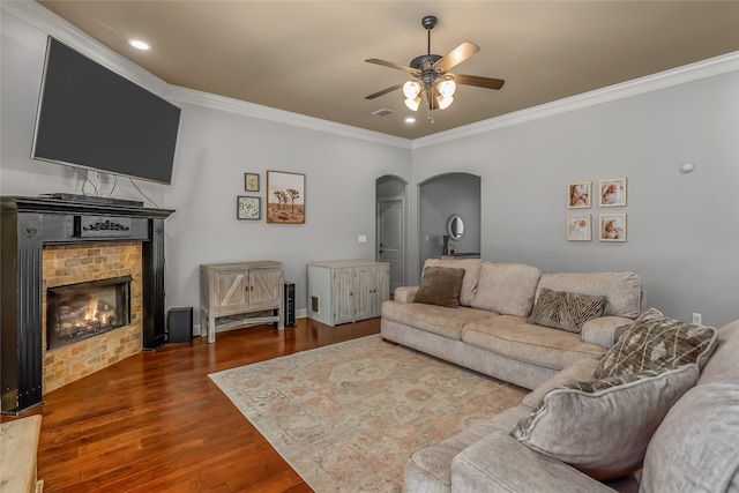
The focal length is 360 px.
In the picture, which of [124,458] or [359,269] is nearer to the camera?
[124,458]

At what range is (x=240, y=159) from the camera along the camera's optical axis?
484cm

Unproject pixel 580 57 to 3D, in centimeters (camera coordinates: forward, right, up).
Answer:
(351, 206, 185)

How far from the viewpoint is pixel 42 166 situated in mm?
3004

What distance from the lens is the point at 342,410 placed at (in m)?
2.68

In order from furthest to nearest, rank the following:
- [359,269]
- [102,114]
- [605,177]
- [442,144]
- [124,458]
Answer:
[442,144] → [359,269] → [605,177] → [102,114] → [124,458]

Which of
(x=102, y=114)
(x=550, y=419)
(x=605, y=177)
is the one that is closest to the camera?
(x=550, y=419)

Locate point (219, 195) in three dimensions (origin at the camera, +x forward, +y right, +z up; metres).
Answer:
(4.67, -1.94, 0.66)

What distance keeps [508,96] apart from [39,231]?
16.2 feet

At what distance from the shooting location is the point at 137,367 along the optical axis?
3.44 m

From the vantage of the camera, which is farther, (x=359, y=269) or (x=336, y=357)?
(x=359, y=269)

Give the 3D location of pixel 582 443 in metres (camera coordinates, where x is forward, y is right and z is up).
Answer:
(1.01, 0.60, -0.56)

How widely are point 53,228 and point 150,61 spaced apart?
75.3 inches

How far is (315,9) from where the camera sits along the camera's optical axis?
9.05ft

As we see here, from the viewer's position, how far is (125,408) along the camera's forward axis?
2.67 m

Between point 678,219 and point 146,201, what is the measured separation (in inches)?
230

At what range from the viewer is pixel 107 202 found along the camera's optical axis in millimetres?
3246

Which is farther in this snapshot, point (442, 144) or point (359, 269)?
point (442, 144)

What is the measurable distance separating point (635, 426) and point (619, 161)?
4161 millimetres

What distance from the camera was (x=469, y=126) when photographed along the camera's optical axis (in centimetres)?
578

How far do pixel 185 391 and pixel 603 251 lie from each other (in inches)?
188

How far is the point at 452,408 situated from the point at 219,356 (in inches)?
97.2

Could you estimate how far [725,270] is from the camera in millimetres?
3572
